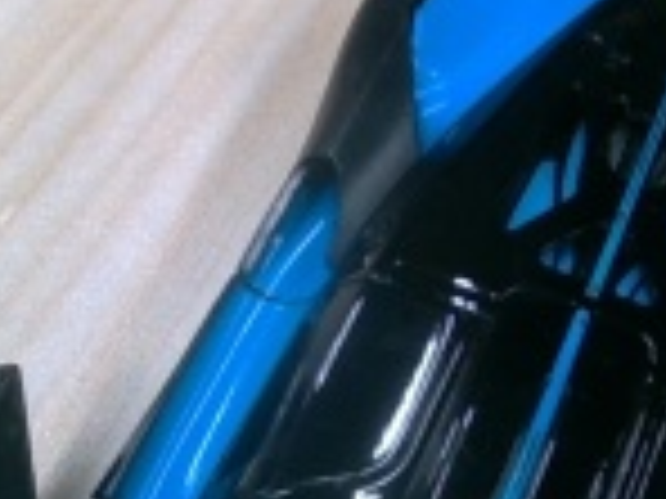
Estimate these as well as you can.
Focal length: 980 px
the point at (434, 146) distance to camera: 3.4 in.
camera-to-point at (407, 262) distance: 3.2 in.
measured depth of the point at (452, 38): 3.5 in.
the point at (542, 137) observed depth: 3.4 in.
